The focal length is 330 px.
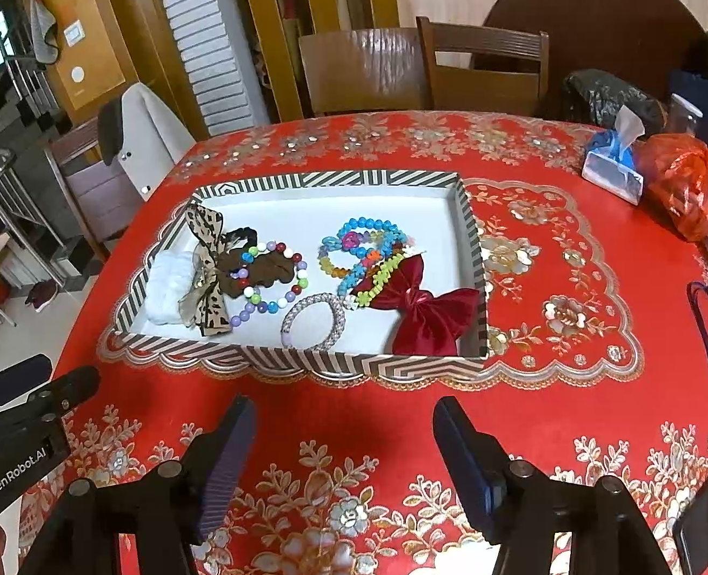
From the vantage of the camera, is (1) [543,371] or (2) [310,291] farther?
(2) [310,291]

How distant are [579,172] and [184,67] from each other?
3.734 ft

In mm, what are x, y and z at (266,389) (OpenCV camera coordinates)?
(-68, 79, 246)

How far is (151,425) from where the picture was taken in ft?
0.753

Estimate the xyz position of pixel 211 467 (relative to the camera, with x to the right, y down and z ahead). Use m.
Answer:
(-0.037, 0.046, 0.071)

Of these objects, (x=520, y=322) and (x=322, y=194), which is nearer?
(x=520, y=322)

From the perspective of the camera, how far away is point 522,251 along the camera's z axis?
310 mm

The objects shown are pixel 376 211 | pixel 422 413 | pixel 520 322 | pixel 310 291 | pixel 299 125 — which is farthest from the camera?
pixel 299 125

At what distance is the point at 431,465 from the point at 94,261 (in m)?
2.314

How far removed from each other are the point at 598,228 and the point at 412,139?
300mm

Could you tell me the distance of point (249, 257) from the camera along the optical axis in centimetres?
29.2

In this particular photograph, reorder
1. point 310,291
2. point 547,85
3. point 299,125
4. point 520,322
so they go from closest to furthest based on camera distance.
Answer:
point 520,322 < point 310,291 < point 299,125 < point 547,85

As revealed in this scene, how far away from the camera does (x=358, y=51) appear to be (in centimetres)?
78.8

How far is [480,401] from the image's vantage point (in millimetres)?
222

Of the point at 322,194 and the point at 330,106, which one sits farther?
the point at 330,106

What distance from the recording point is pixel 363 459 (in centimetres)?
20.5

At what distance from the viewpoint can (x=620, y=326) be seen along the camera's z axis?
0.793 ft

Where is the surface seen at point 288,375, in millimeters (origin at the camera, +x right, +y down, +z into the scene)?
(-52, 69, 252)

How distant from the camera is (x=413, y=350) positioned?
22.3 centimetres

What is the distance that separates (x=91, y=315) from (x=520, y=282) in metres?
0.491

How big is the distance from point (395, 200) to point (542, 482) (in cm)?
34.1

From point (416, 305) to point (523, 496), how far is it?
197mm

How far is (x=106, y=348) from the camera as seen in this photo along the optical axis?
28.9 centimetres
